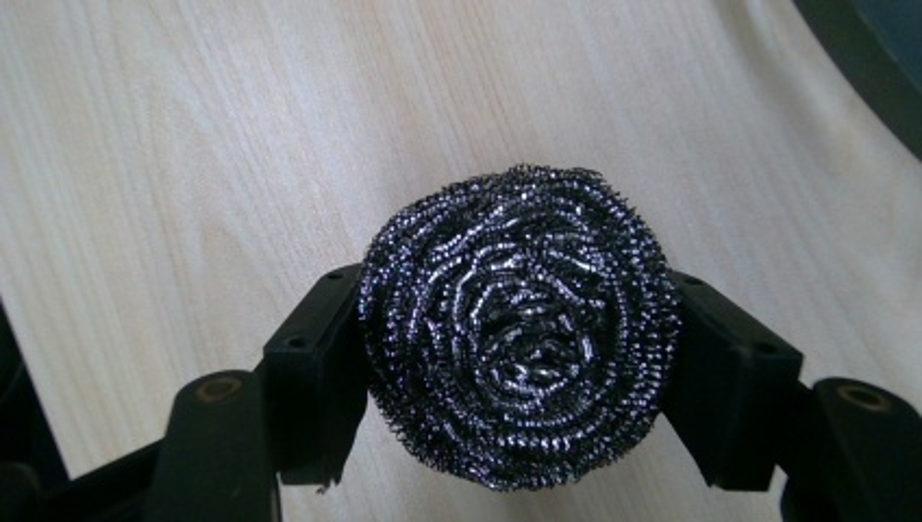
Input: How far away from the viewer does the round steel-wool scourer sit?
[1] 2.5 cm
[2] 4.0 cm
[3] 6.3 cm
Output: [3]
Input: For the round steel-wool scourer, is its width over 8.5 cm?
[1] No
[2] Yes
Output: [1]
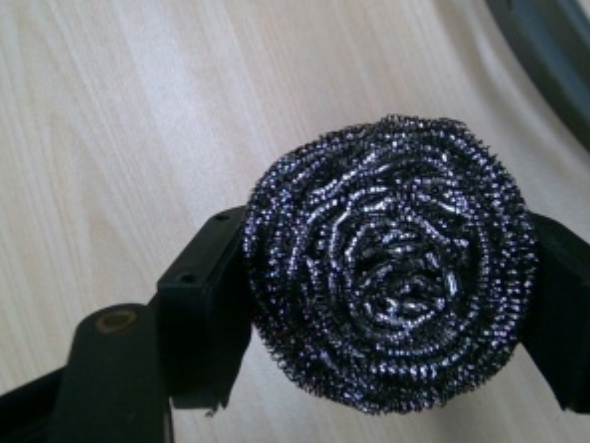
Input: How far away from the viewer does the round steel-wool scourer sit?
[1] 21.1 cm
[2] 9.4 cm
[3] 6.3 cm
[4] 14.1 cm
Output: [3]
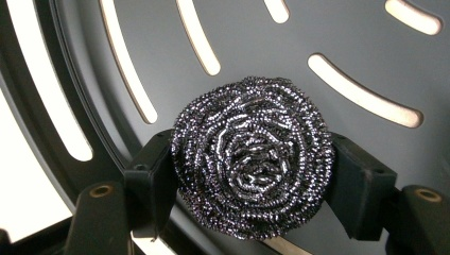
Input: How far away from the viewer does the round steel-wool scourer sit?
[1] 6.3 cm
[2] 11.3 cm
Output: [1]
